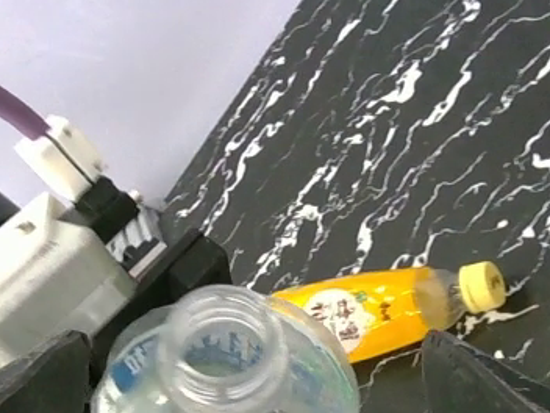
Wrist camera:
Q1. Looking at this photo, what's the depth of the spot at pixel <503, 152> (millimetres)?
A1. 444

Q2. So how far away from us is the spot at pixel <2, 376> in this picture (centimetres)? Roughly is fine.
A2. 11

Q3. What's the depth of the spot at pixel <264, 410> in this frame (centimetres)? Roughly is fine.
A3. 14

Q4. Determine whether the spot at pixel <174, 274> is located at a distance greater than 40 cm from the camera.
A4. No.

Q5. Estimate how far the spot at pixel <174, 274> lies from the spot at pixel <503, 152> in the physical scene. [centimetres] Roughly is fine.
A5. 30

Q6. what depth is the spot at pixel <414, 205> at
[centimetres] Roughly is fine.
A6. 49

